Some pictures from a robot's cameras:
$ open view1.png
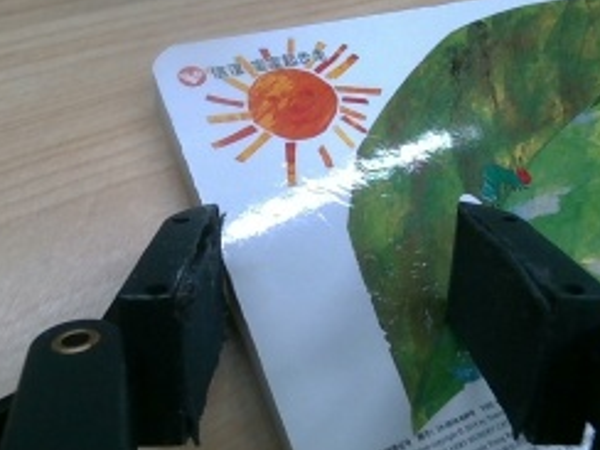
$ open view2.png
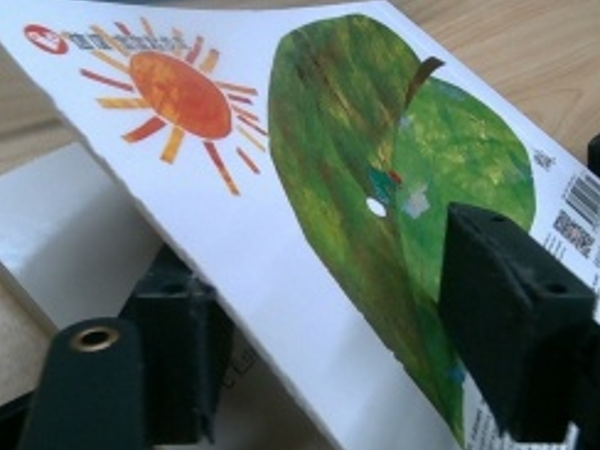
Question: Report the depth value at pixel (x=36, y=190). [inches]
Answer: 4.9 inches

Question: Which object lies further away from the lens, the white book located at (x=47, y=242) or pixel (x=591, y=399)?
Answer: the white book located at (x=47, y=242)

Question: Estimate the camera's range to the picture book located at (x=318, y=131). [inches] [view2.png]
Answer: 4.7 inches

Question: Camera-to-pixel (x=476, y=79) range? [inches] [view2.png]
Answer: 8.1 inches

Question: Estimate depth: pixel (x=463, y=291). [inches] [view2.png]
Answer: 3.5 inches

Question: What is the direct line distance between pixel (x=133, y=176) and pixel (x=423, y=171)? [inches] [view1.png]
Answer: 2.6 inches

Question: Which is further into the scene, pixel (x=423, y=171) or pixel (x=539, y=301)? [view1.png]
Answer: pixel (x=423, y=171)

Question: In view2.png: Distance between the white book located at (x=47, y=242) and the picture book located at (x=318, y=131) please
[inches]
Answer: 2.6 inches

